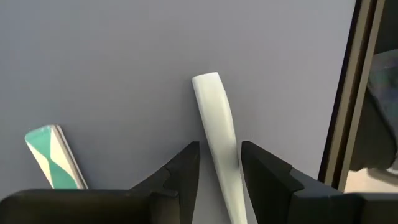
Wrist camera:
Prompt: Estimate the distance from the fingertips to the pale utensil handle located at (x=218, y=127).
Response: approx. 1.5 cm

